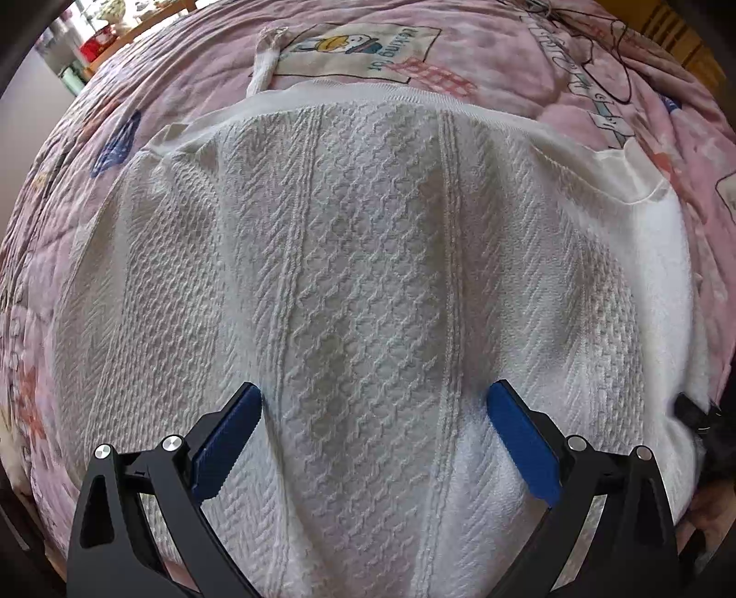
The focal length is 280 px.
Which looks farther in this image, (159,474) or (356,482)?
(356,482)

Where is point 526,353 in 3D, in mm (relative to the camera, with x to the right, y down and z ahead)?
(68, 21, 110)

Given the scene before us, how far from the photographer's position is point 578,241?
12.2cm

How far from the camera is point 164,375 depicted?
0.123 meters

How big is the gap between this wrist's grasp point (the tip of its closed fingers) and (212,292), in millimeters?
94

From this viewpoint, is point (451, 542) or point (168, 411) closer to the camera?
point (451, 542)

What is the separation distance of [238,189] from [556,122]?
0.946 ft

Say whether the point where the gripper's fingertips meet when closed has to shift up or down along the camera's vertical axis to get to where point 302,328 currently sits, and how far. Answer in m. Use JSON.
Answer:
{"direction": "up", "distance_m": 0.025}

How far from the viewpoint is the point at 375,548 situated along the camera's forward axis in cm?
9.2

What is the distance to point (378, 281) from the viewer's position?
0.115 meters

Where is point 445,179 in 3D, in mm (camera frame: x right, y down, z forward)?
(36, -60, 122)

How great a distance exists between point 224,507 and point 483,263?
173mm

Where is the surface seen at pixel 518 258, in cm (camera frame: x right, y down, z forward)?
(7.2, -2.3, 12.3)

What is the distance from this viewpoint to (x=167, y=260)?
0.140m

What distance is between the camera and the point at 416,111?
0.128 metres

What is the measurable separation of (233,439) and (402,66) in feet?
1.075

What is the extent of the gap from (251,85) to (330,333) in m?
0.279

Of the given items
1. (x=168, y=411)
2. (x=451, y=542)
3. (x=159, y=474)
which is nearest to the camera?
(x=159, y=474)

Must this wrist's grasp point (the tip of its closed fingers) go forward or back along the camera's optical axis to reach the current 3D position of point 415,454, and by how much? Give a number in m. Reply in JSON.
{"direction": "back", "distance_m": 0.028}

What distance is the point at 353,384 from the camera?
0.362 feet

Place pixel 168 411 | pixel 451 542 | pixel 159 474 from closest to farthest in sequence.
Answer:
pixel 159 474, pixel 451 542, pixel 168 411

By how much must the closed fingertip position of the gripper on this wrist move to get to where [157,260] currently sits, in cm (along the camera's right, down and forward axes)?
(-13.3, -6.3, 0.7)

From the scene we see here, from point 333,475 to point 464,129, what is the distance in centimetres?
18.2

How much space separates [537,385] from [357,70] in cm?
30.8

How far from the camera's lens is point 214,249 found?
14.0cm

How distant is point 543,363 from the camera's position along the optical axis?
109 millimetres

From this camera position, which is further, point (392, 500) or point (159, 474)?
point (392, 500)
